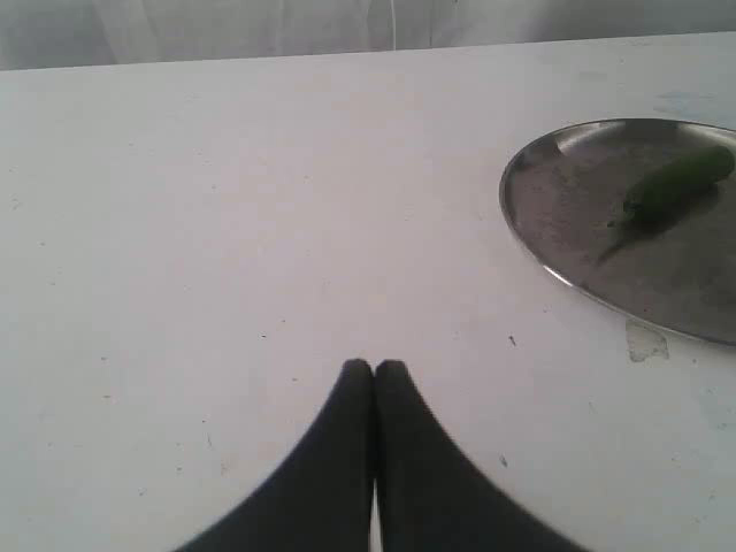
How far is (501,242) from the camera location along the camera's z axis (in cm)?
38.2

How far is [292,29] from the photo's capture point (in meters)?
0.685

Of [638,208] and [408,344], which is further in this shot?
[638,208]

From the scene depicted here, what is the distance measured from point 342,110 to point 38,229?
0.292 metres

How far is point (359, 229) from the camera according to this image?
1.304ft

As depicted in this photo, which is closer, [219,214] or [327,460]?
[327,460]

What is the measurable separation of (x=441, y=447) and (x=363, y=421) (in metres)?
0.013

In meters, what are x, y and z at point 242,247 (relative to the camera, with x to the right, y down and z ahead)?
(-0.084, -0.001, 0.384)

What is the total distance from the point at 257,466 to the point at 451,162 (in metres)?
0.303

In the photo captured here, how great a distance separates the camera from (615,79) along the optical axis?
0.615 metres

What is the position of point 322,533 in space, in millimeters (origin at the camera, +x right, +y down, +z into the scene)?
(-5, 31, 62)

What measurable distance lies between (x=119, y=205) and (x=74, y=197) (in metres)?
0.042

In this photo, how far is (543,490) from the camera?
0.785 feet

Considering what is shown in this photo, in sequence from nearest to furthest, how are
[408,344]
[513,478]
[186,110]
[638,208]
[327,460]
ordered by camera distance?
[327,460] → [513,478] → [408,344] → [638,208] → [186,110]

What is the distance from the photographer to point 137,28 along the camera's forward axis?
0.666 metres

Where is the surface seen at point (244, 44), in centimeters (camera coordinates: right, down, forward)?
(-14.8, -24.9, 69.0)

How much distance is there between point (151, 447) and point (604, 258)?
0.279 metres

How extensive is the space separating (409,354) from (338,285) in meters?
0.071

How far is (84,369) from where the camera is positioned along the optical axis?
0.300m

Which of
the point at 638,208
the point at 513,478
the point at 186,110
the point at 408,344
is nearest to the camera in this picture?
the point at 513,478

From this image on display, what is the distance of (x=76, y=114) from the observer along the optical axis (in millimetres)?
574

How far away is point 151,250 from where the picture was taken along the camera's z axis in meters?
0.384

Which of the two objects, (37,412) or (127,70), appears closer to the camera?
(37,412)
